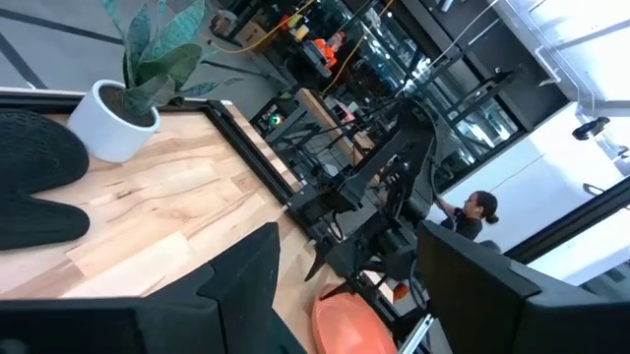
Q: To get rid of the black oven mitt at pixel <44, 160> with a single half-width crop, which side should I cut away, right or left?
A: left
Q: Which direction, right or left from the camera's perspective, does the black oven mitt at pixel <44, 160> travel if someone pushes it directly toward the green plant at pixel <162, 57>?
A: right
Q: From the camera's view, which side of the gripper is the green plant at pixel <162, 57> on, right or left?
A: left
